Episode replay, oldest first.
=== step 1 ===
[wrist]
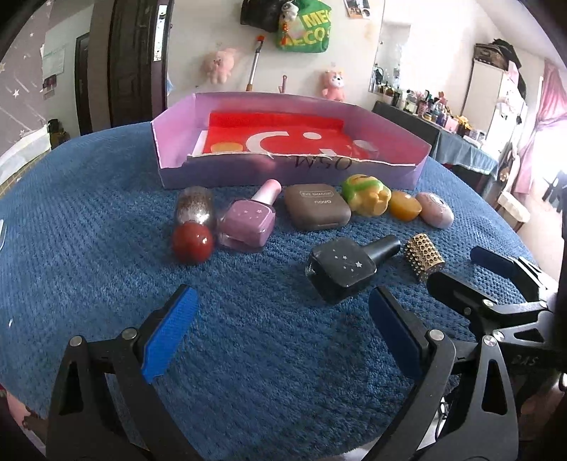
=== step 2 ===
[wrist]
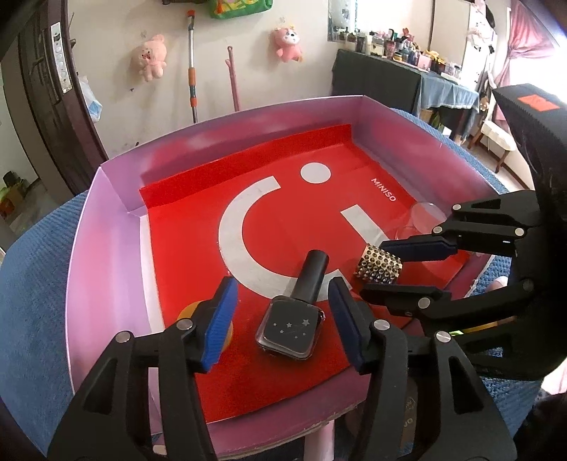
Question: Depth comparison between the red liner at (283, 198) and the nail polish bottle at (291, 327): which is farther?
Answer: the red liner

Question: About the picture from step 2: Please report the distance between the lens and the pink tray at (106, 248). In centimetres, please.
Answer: 13.4 centimetres

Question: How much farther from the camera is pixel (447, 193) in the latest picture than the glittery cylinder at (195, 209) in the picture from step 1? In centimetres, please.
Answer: 2.6 centimetres

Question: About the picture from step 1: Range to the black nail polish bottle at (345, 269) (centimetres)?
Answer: 11.8 centimetres

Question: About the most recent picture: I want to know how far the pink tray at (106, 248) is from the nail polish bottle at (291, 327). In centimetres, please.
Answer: 15.3 centimetres

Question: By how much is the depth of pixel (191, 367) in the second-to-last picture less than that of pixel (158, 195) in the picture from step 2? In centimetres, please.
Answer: 10.5 centimetres

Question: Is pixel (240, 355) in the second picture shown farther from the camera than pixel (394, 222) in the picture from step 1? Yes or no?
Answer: no

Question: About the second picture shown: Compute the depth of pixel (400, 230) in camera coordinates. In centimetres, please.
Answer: 16.4 centimetres

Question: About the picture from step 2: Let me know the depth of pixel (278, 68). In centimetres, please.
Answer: 105.9 centimetres

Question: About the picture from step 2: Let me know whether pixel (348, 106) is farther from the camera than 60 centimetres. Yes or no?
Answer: no

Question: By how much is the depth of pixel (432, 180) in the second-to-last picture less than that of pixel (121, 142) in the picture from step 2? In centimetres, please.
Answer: 62.9 centimetres

